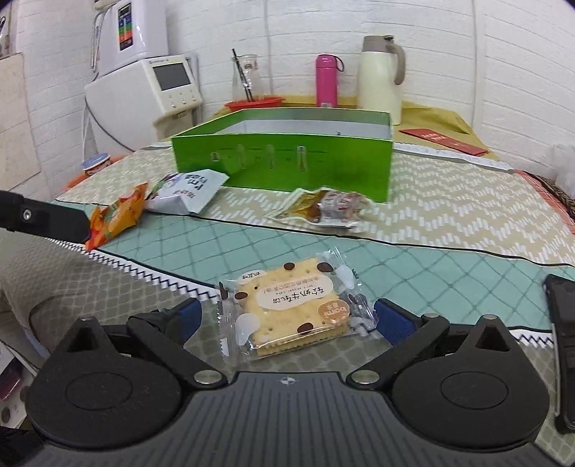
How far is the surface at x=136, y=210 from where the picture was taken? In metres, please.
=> Approximately 0.261 metres.
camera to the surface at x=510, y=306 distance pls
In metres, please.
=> Approximately 0.141 metres.
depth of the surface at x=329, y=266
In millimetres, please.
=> Approximately 160 millimetres.
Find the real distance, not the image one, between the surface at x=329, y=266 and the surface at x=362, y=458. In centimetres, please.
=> Approximately 13.0 centimetres.
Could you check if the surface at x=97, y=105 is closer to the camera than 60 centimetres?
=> No.
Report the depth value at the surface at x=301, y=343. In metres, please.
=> Approximately 0.133 metres.
